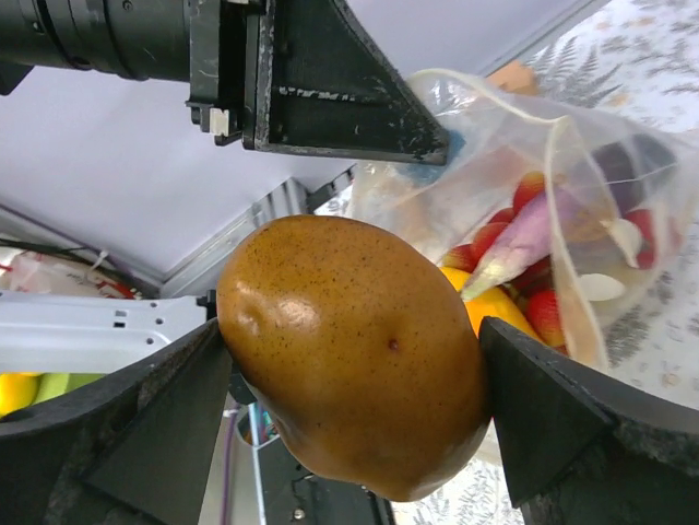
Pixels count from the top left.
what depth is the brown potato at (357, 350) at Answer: approximately 4.3 inches
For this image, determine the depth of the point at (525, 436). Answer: approximately 4.0 inches
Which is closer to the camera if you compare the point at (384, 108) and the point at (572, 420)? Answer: the point at (572, 420)
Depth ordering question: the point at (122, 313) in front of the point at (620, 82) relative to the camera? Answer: yes
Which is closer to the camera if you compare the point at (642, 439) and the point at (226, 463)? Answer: the point at (642, 439)
